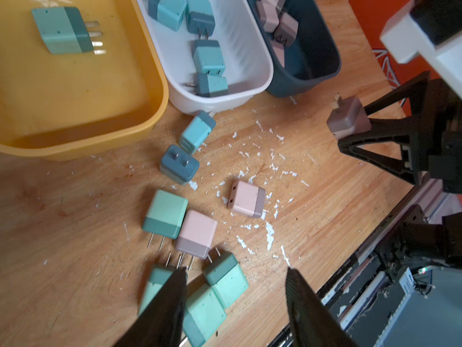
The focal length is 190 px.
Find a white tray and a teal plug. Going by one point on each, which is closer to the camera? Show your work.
White tray: at (249, 64), depth ≈ 32.6 cm
Teal plug: at (223, 273), depth ≈ 23.3 cm
Compare the depths: 23.3 < 32.6
Closer to the camera: teal plug
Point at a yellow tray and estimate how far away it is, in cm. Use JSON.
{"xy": [39, 104], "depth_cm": 21.9}
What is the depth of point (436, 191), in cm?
52.9
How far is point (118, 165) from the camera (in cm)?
24.0
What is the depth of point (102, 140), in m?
0.180
